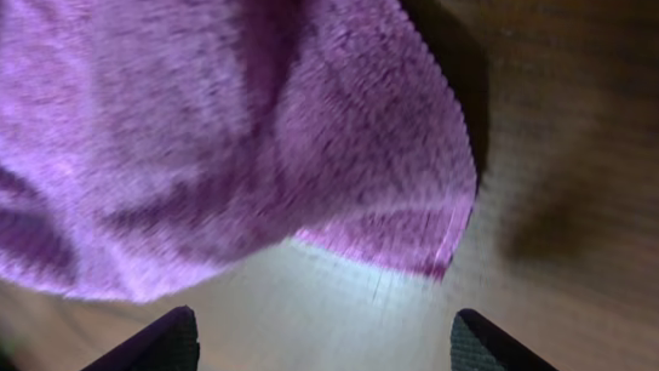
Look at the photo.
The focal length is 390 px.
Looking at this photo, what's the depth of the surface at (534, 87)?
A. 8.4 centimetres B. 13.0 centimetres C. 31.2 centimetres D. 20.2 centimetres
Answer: A.
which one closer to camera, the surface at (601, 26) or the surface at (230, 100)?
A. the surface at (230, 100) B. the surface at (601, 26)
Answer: B.
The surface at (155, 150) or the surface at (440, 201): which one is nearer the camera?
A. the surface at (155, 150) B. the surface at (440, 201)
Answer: B.
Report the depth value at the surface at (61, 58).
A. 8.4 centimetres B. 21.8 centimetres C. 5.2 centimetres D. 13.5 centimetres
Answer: D.
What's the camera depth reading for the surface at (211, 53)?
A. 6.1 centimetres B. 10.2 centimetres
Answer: B.
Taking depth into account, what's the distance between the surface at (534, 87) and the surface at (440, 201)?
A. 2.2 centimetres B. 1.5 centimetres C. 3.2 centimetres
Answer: C.
